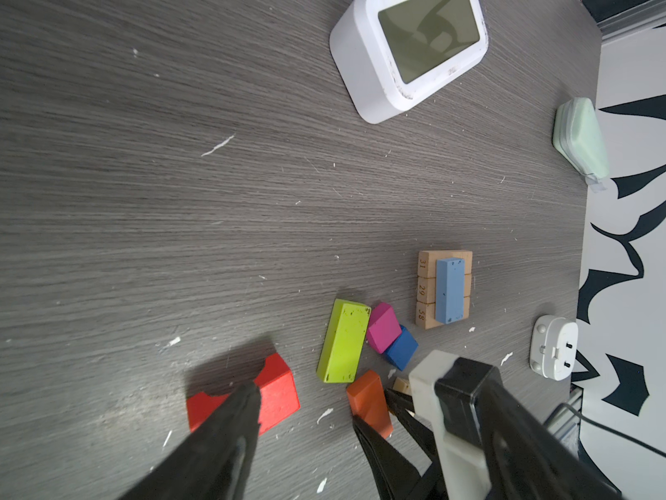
Question: Which object has the greater depth, the spot at pixel (x=230, y=438) or the tower at (x=447, y=288)?
1: the spot at pixel (x=230, y=438) 2: the tower at (x=447, y=288)
Answer: 2

Question: Which object has the greater depth, the spot at pixel (x=175, y=27) or the spot at pixel (x=530, y=470)?
1: the spot at pixel (x=530, y=470) 2: the spot at pixel (x=175, y=27)
Answer: 2

Question: Which object has the greater depth, the spot at pixel (x=351, y=173) or the spot at pixel (x=626, y=319)?
1: the spot at pixel (x=626, y=319) 2: the spot at pixel (x=351, y=173)
Answer: 1

Question: depth from camera for the spot at pixel (x=275, y=445)
1: 225 millimetres 2: 320 millimetres 3: 643 millimetres 4: 453 millimetres
Answer: 1

Question: Roughly how far is the spot at pixel (x=530, y=470) from the tower at (x=447, y=288) in the actual scene?
1: 370 millimetres 2: 211 millimetres 3: 121 millimetres
Answer: 2

